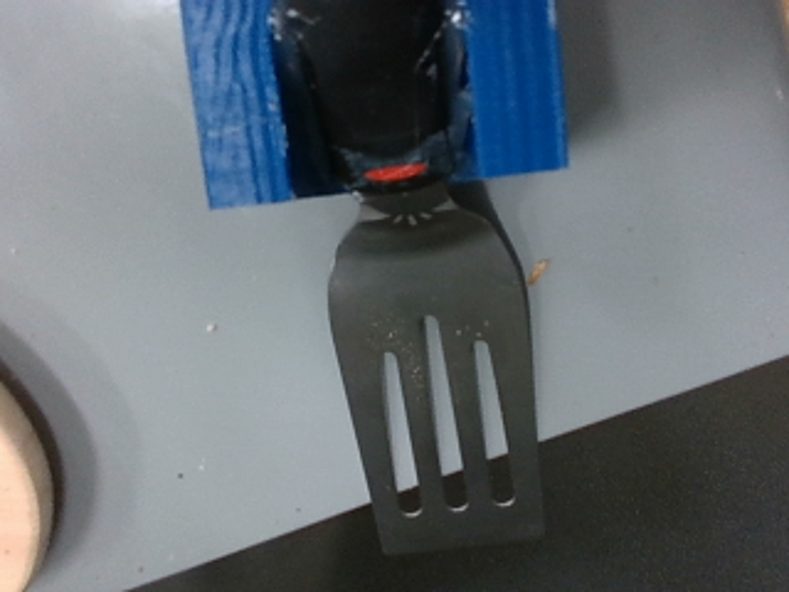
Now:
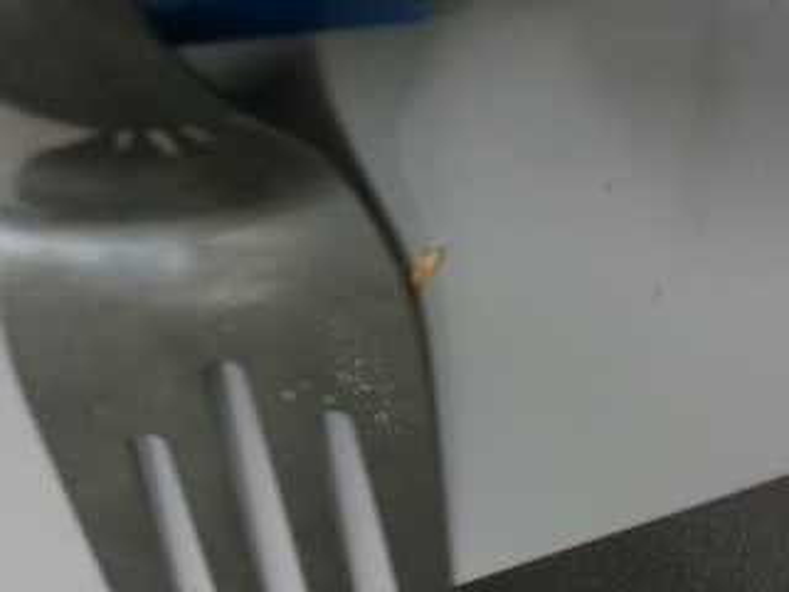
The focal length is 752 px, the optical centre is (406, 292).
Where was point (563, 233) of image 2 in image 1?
[606, 250]
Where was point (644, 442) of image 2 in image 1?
[649, 356]
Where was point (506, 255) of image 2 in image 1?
[577, 261]
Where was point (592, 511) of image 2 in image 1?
[622, 394]
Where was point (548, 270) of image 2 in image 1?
[598, 268]
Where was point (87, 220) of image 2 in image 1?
[383, 250]
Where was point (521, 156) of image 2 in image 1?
[585, 215]
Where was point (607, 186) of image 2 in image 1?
[627, 228]
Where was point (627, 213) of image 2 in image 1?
[637, 240]
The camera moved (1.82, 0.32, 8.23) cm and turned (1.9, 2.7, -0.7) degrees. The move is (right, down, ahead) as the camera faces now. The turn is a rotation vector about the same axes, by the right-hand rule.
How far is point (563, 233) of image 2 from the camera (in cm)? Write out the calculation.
Match in image 1: (606, 250)
Lens distortion: small
With the camera's turn undone = (606, 250) rotated by (-1.9, -2.7, 0.7) degrees = (569, 278)
Disparity in y = 278 − 233 = 45 px
Pixels from centre = 278 − 292 = -14 px
Depth = (focal length × move down − pixels from centre × move ahead) ÷ disparity = (752 × 0.32 − (-14) × 8.23) ÷ 45 = (240.64 − (-115.22)) ÷ 45 = 355.86 ÷ 45 = 7.9 cm
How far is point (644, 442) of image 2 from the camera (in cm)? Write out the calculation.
Match in image 1: (649, 356)
Lens distortion: small
With the camera's turn undone = (649, 356) rotated by (-1.9, -2.7, 0.7) degrees = (610, 383)
Disparity in y = 383 − 442 = -59 px
Pixels from centre = 383 − 292 = 91 px
Depth = (focal length × move down − pixels from centre × move ahead) ÷ disparity = (752 × 0.32 − 91 × 8.23) ÷ (-59) = (240.64 − 748.93) ÷ (-59) = -508.29 ÷ (-59) = 8.6 cm
